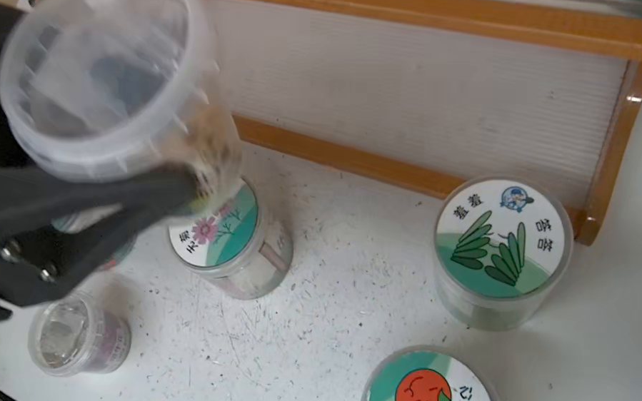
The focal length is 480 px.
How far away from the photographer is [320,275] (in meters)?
0.428

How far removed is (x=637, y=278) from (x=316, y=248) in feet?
0.808

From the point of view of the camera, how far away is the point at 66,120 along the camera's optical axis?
145 mm

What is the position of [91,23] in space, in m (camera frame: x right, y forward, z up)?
(-0.075, 0.154, 0.053)

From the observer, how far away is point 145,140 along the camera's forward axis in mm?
135

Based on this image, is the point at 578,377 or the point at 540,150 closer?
the point at 578,377

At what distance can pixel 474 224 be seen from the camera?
0.329 meters

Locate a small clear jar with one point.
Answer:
(76,333)

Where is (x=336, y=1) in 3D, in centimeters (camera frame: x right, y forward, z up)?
(0.9, 33.1, 12.0)

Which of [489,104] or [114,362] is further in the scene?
[489,104]

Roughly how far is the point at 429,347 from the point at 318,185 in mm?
206

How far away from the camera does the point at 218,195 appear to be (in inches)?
6.82

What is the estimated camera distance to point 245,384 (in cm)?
40.1

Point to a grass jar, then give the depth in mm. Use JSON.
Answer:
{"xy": [502, 246], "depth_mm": 319}

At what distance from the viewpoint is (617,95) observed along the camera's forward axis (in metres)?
0.438

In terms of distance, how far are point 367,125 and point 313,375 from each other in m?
0.227

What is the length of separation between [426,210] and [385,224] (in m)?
0.036

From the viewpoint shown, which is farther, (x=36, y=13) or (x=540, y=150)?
(x=540, y=150)

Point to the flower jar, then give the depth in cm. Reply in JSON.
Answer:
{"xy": [224, 230], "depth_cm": 36.7}

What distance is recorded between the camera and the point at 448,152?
17.75 inches
